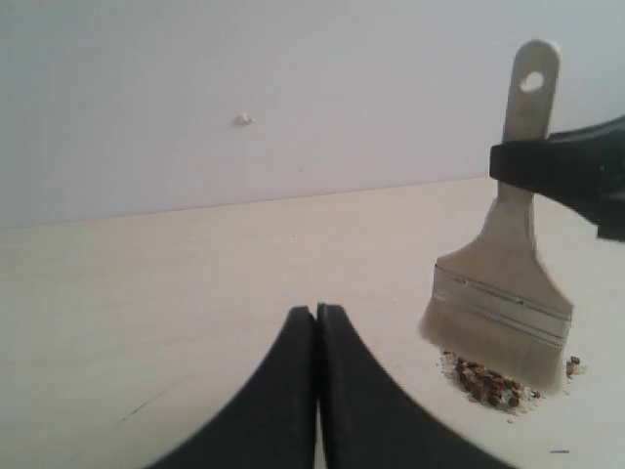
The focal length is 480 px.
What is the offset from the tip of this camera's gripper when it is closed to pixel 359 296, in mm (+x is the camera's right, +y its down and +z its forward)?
(49, 55, 380)

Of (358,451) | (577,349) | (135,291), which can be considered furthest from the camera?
(135,291)

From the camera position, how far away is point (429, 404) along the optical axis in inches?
14.73

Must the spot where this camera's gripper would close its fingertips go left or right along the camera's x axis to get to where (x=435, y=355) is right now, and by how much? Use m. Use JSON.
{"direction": "right", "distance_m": 0.107}

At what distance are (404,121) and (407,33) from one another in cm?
12.6

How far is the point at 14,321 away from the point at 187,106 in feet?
1.03

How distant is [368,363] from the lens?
0.287 ft

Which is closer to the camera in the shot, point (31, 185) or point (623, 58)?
point (31, 185)

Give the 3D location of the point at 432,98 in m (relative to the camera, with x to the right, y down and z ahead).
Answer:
(0.183, -0.172, 0.725)

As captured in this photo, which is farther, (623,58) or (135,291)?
(623,58)

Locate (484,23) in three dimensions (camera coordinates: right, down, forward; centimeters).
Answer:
(25.0, -27.1, 69.6)

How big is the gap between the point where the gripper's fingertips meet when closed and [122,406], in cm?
30.7

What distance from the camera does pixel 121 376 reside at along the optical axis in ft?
1.29

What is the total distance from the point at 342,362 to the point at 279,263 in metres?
0.47

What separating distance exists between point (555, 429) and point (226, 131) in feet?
1.62

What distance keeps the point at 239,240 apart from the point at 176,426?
27.7 cm

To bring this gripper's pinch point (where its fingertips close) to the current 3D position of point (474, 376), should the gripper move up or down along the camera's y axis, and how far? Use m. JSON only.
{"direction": "down", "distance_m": 0.103}

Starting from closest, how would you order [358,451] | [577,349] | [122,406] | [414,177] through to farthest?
[358,451] < [122,406] < [577,349] < [414,177]

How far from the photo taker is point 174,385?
0.39 m

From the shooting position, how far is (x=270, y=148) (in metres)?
0.68

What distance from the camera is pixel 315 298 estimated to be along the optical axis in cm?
49.4

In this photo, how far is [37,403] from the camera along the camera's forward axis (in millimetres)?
367

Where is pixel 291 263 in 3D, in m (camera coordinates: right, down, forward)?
(-0.022, 0.058, 0.556)

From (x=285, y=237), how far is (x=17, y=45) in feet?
1.21

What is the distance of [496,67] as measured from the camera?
0.74m

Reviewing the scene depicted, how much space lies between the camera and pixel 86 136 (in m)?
0.60
